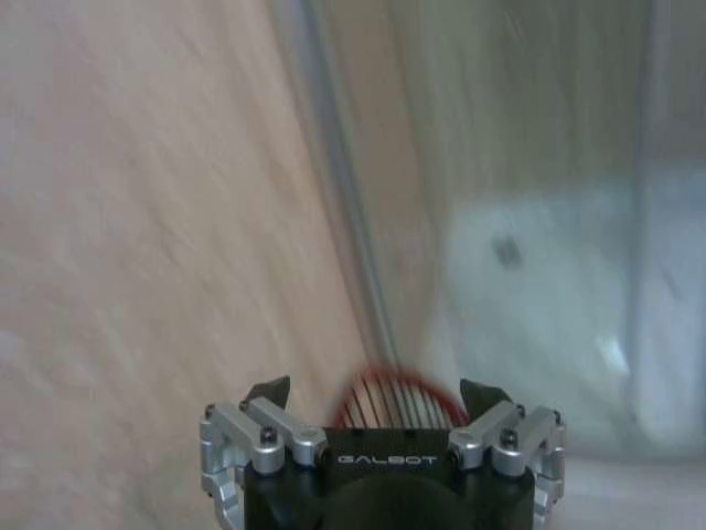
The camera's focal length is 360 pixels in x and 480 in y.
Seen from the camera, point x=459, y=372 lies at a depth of 24.3 inches.
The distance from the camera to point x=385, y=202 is 21.1 inches.
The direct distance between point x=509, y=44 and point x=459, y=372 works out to 15.2 inches.
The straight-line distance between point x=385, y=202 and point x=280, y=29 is 8.8 inches.
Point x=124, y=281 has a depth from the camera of 10.8 inches.
